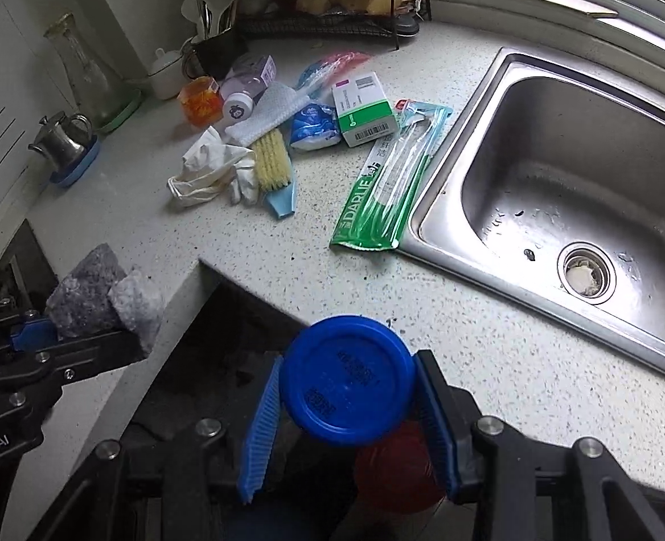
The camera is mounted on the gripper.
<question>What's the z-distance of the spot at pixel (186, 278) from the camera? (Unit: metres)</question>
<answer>~0.313 metres.</answer>
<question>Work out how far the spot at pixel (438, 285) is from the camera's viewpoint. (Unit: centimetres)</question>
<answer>~25.0 centimetres.</answer>
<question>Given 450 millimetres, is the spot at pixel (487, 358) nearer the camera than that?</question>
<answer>Yes.</answer>
